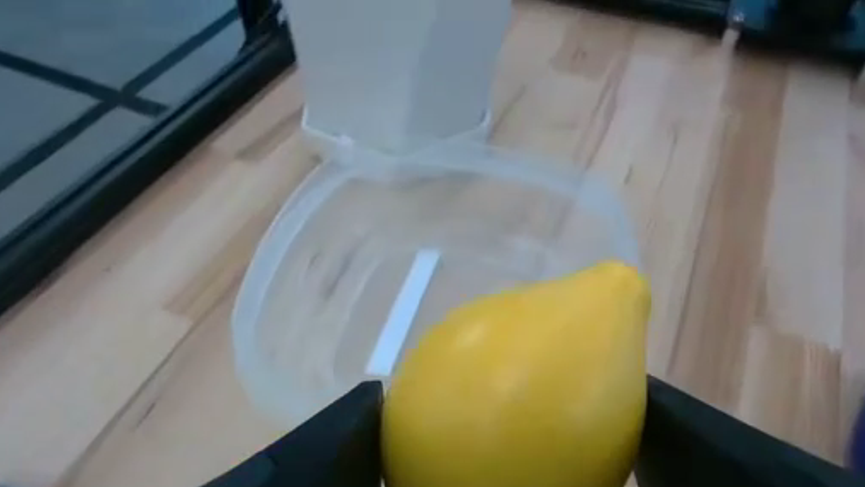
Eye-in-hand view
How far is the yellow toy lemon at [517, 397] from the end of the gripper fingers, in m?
0.028
